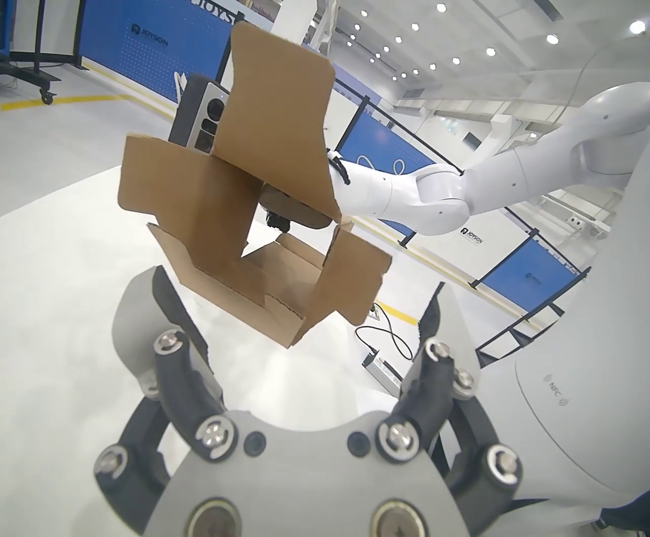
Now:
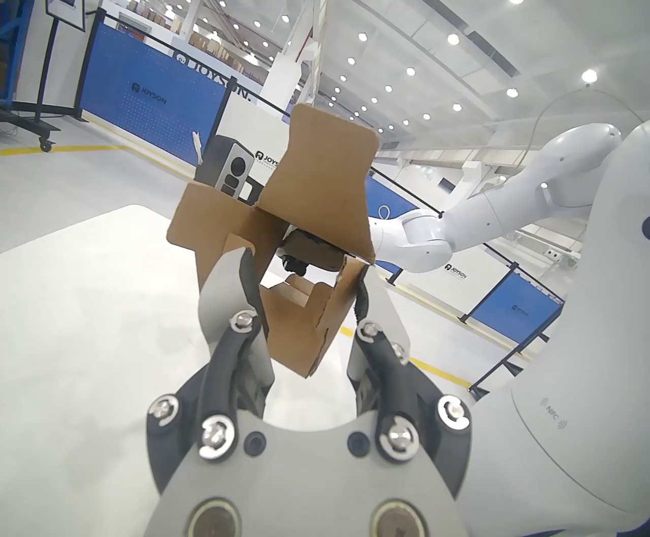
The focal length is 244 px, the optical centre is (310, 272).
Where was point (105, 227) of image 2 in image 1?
[106, 184]
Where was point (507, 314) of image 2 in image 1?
[520, 281]
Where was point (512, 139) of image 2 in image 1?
[548, 92]
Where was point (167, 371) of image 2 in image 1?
hidden
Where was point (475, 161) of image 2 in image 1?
[506, 115]
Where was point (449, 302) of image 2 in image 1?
[461, 267]
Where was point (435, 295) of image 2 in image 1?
[448, 260]
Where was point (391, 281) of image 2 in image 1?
[403, 244]
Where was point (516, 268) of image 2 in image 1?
[535, 235]
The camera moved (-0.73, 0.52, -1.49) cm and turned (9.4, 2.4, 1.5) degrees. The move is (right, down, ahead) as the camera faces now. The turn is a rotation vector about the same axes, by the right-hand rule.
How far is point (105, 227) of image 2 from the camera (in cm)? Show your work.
Match in image 1: (106, 184)
Lens distortion: too large to triangulate
Depth ≈ 47.0 cm
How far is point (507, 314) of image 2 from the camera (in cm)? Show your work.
Match in image 1: (520, 281)
Lens distortion: too large to triangulate
Depth ≈ 359.2 cm
